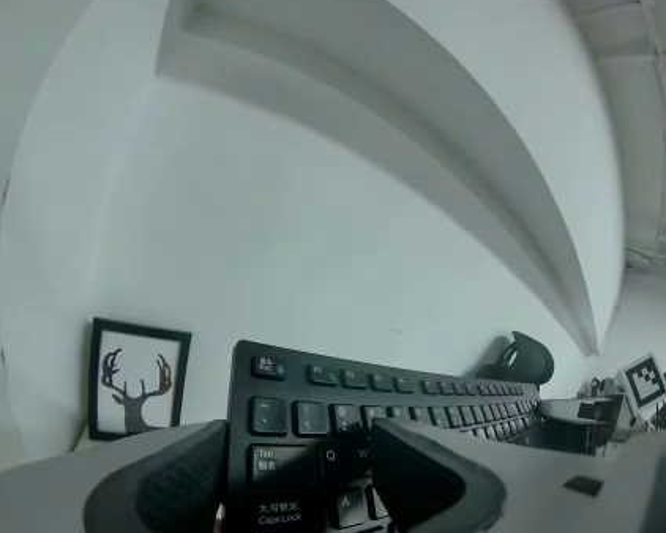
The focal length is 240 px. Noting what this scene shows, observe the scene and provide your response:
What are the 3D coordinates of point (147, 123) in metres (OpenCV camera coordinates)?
(-0.250, -0.213, 0.258)

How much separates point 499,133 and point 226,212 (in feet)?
2.575

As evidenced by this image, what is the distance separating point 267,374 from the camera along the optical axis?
0.100 meters

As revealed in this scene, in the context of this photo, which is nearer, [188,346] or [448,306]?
[188,346]

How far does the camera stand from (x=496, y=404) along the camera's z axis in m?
0.152

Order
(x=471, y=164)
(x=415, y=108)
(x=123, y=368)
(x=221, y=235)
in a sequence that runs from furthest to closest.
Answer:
(x=471, y=164)
(x=415, y=108)
(x=221, y=235)
(x=123, y=368)

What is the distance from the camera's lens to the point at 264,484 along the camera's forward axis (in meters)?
0.070

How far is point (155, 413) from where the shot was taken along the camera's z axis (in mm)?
256

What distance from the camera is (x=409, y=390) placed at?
0.125 metres

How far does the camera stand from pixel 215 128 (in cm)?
37.0

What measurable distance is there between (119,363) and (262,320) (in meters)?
0.240

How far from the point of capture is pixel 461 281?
2.375 feet

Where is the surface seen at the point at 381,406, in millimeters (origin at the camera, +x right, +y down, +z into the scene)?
(27, 73, 113)

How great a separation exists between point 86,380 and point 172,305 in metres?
0.183

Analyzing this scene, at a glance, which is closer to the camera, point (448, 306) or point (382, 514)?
point (382, 514)

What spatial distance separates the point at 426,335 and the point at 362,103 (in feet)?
2.078

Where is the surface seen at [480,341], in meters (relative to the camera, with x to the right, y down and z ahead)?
(0.528, 0.248, 0.758)

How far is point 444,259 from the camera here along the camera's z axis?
69.2cm

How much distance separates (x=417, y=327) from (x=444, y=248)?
25.3 cm

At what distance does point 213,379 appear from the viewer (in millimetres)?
335

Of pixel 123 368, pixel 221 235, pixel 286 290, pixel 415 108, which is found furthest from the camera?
pixel 415 108

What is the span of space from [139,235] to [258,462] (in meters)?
0.365

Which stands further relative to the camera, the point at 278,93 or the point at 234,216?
the point at 278,93
